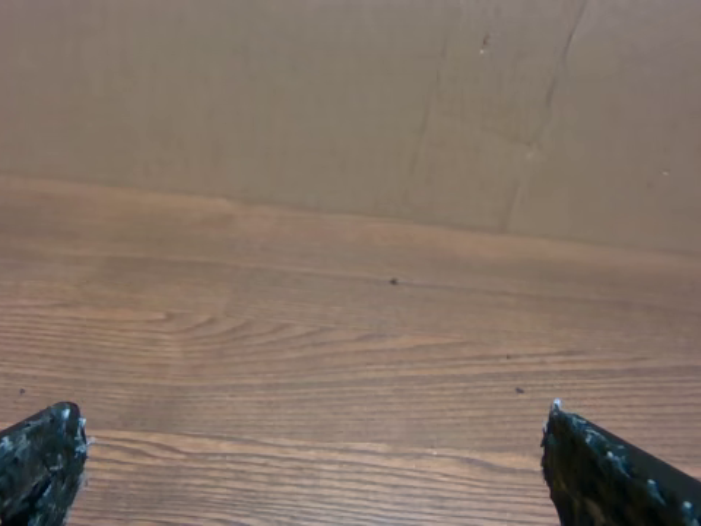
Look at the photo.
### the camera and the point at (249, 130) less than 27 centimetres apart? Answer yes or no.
No

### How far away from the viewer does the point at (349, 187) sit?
62.5 centimetres

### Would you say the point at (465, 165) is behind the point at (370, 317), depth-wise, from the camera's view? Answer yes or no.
Yes

